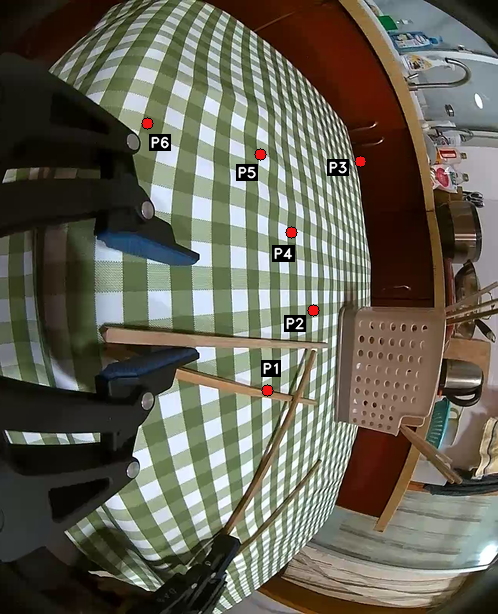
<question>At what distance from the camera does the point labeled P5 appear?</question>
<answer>approx. 6.7 inches</answer>
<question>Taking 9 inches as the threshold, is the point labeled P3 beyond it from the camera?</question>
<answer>yes</answer>
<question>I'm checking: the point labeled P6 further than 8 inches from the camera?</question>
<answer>no</answer>
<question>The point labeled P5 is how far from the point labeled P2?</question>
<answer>approx. 6.5 inches</answer>
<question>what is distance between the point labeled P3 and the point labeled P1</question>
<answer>approx. 28.8 inches</answer>
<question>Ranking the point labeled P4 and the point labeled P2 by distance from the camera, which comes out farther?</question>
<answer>the point labeled P2</answer>
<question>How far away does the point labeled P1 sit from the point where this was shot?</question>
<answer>approx. 7.4 inches</answer>
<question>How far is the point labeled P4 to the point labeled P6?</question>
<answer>approx. 6.1 inches</answer>
